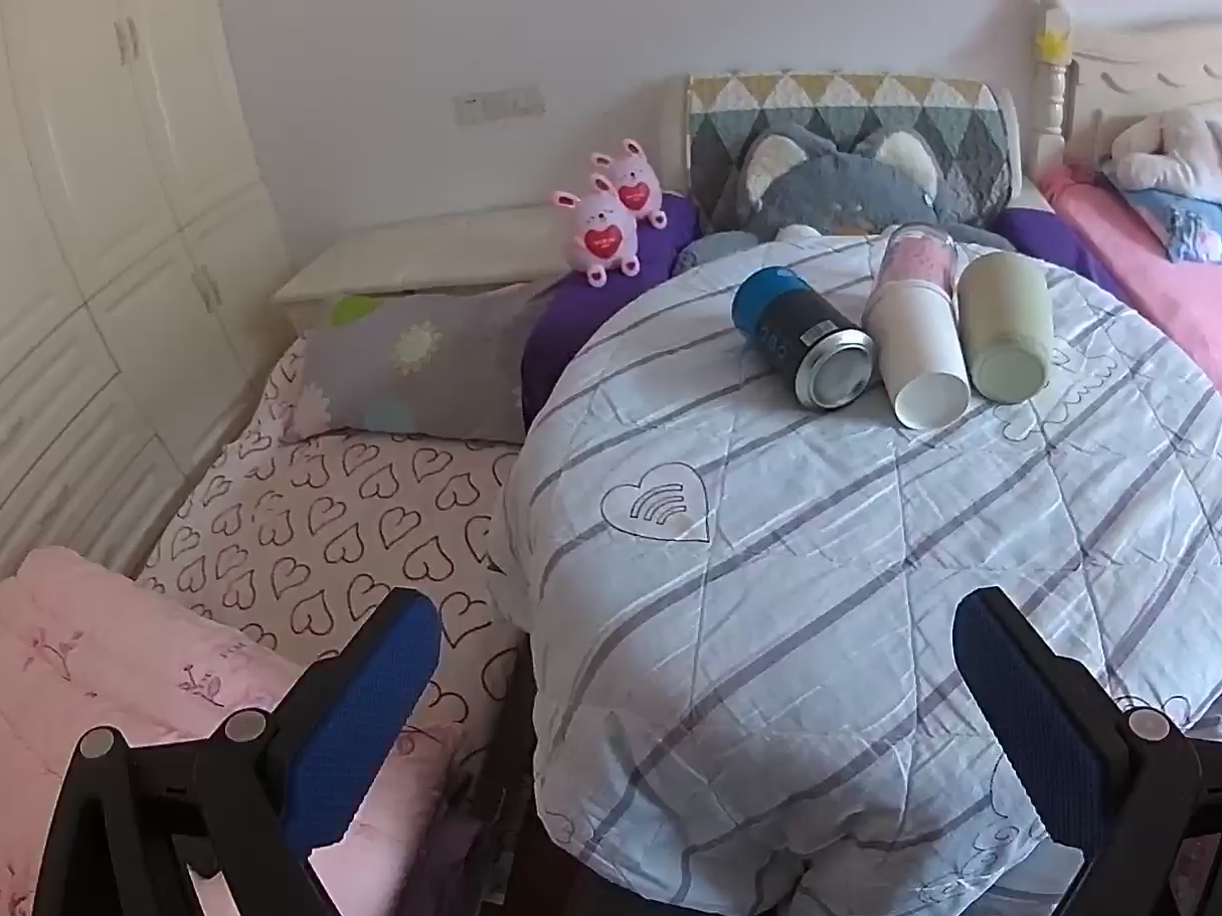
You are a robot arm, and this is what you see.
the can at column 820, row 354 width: 57 mm
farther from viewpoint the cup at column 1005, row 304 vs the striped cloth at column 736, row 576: The cup
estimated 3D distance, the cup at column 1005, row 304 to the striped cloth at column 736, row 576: 266 mm
